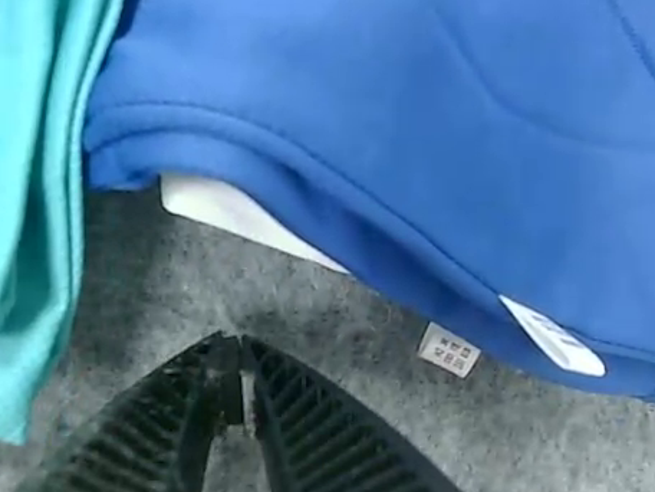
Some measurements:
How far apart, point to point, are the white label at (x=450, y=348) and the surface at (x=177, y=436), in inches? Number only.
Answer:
3.5
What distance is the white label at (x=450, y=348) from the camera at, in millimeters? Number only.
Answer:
169
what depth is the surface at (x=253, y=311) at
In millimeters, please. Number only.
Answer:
154
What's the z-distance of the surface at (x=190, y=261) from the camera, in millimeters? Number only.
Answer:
152
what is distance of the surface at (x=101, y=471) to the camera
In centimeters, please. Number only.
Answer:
9.1
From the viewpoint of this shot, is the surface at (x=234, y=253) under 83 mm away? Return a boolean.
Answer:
False
